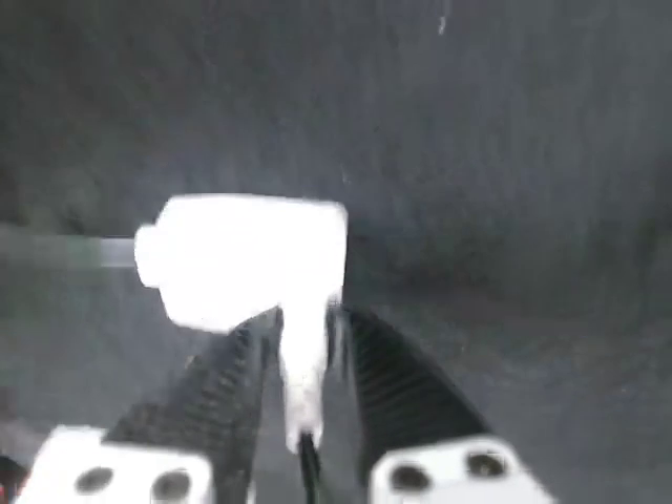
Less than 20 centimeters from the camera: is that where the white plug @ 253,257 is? yep
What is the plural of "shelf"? Shelves
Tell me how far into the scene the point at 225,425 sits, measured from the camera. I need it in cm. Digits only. 8.6
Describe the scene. Two black ridged gripper fingers with white mounts reach in from the bottom and hold a slim white piece with a dark cable. Just beyond it is a bright white block with a pale cord leading off to the left. The background is a dark grey surface, and the picture is rather blurry.
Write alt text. A gripper holds a slim white connector-like piece against a white block over a dark surface.
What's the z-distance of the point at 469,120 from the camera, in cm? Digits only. 10.4
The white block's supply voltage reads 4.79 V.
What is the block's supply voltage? 4.79 V
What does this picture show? It shows a gripper with black fingers holding a slim white piece beside a white block with a cord.
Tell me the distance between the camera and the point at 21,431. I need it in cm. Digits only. 23.5
